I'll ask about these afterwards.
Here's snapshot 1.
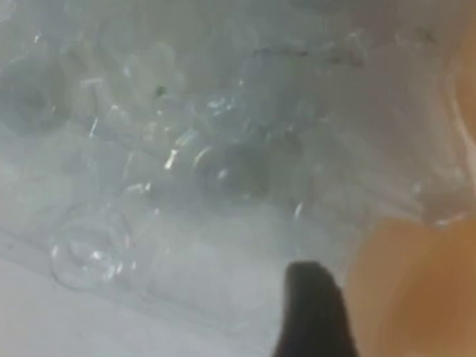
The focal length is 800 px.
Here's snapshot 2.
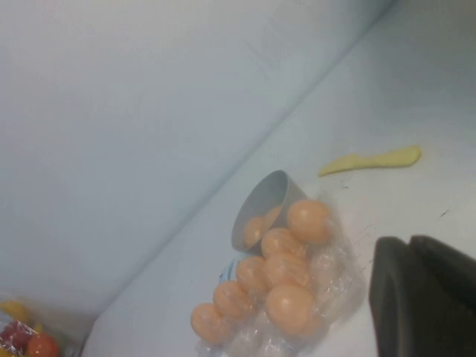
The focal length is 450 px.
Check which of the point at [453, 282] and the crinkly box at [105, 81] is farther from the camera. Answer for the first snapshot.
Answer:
the crinkly box at [105, 81]
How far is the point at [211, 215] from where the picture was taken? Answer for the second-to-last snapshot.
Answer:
19.0 cm
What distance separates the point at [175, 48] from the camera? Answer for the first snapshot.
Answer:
17.5 cm
